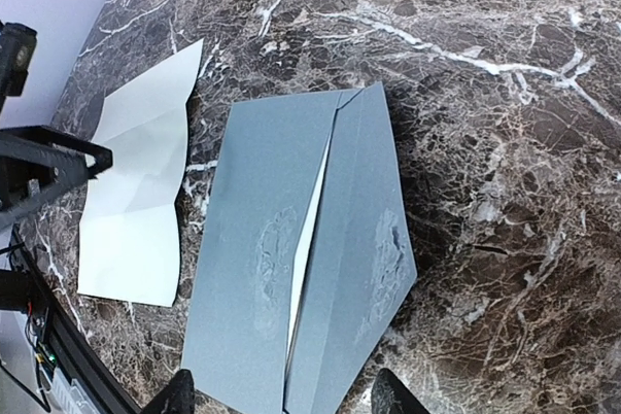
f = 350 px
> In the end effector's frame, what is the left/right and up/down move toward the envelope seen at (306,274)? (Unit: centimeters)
Go 1.4 centimeters to the right and 3.7 centimeters down.
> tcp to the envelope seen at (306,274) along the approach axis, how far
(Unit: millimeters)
106 millimeters.
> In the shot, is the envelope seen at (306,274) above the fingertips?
Yes.
